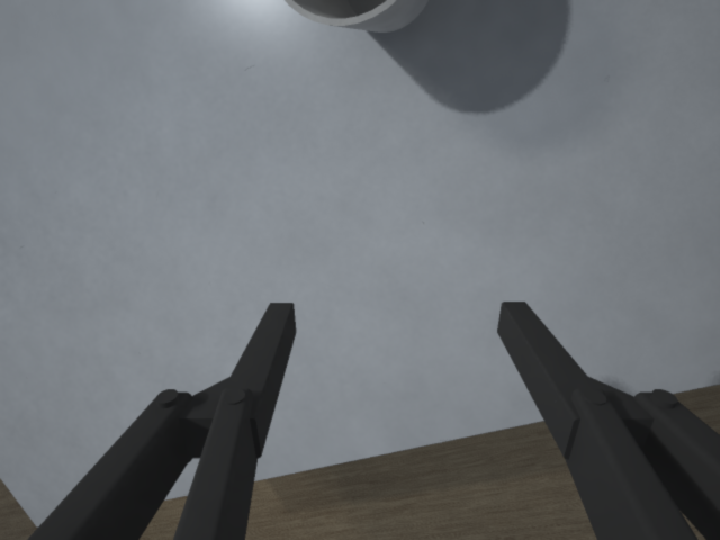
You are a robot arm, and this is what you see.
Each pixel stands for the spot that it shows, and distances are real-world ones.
Between the spot at (181, 482) and the spot at (686, 56), the distance is 24.1 inches.
A straight line from the spot at (381, 257) to the spot at (136, 405) would be 14.2 inches long.
Measured from the camera, the spot at (585, 109) is 9.8 inches away.
The spot at (492, 447) has a depth from the camera of 43.4 inches.
The 3D distance between the spot at (492, 447) and the spot at (457, 271) comes to 38.4 inches.
